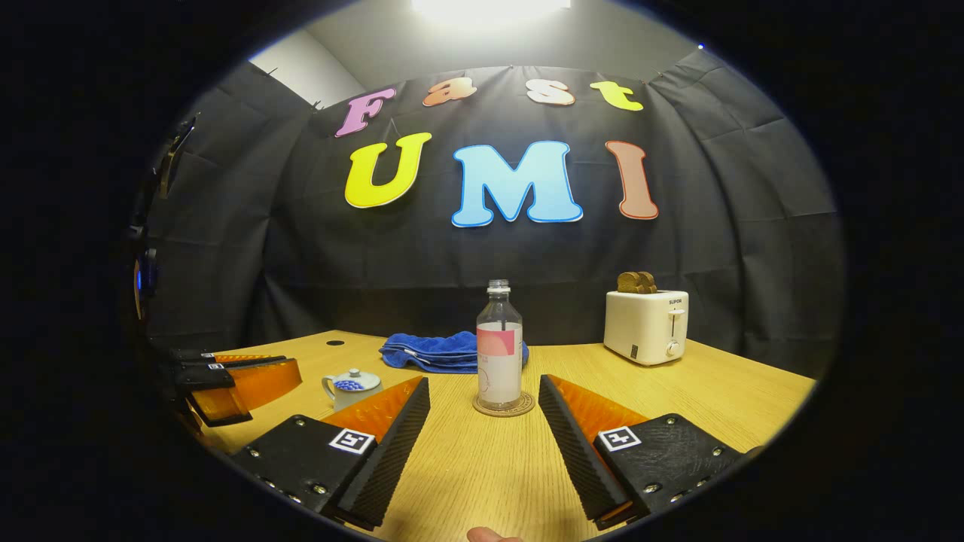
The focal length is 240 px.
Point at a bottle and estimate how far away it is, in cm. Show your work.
Location: (500, 321)
Edge pixels: (477, 344), (521, 344)
Apparent size = 521 − 477 = 44 px
Physical size ≈ 5.3 cm
Depth = focal length × physical size ÷ apparent size = 240 × 5.3 ÷ 44 = 28.9 cm
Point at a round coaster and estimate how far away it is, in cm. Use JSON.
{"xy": [517, 411], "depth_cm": 27.0}
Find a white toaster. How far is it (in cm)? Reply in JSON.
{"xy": [648, 317], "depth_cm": 36.6}
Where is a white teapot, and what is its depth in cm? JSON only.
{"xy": [356, 385], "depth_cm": 21.8}
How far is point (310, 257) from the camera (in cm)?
73.9
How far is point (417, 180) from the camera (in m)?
0.685
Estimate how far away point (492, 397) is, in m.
0.281
